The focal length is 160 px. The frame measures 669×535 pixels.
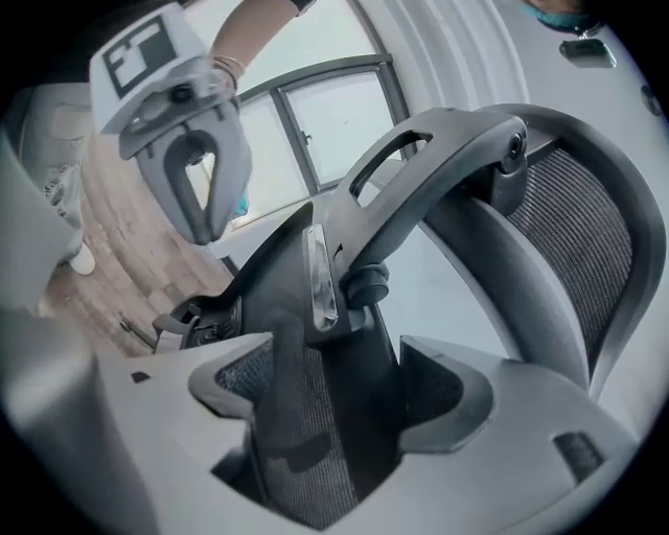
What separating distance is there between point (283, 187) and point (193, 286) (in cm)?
103.6

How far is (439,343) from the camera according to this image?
0.081 m

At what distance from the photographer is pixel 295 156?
106.7 centimetres

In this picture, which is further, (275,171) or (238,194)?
(275,171)

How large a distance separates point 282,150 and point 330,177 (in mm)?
443

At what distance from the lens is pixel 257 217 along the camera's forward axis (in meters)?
1.310

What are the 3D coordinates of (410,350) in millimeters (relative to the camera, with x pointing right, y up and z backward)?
(47, -54, -85)

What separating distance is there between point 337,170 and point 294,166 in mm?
349

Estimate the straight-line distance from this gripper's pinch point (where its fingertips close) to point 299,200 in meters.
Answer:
1.366

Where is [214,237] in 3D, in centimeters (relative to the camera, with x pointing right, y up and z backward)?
(-9.9, 2.2, -11.2)

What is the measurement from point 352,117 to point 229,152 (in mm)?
1362

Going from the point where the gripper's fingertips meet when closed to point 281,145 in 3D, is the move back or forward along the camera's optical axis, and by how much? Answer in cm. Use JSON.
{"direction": "forward", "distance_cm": 93.7}

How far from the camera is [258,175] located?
114.3 cm

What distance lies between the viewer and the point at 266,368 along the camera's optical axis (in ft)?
0.299

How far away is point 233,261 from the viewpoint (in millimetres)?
1161

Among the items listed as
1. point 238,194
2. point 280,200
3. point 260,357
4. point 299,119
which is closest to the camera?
point 260,357

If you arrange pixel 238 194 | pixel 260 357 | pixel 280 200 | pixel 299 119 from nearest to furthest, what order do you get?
1. pixel 260 357
2. pixel 238 194
3. pixel 299 119
4. pixel 280 200

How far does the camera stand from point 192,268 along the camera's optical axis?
91.5 centimetres

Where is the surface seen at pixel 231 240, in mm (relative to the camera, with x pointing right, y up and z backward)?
(-780, 173, -1065)

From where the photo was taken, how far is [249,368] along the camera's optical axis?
73 millimetres

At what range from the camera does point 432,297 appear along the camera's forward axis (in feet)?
4.230

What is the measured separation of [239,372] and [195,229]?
115 mm

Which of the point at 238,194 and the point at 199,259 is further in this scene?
the point at 199,259

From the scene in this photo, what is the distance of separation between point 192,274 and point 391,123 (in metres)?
1.888

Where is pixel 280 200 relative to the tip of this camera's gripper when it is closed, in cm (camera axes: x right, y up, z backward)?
(-46.2, 60.4, -116.8)

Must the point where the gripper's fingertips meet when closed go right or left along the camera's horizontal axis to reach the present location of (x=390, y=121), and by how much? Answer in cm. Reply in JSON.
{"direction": "right", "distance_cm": 44.8}
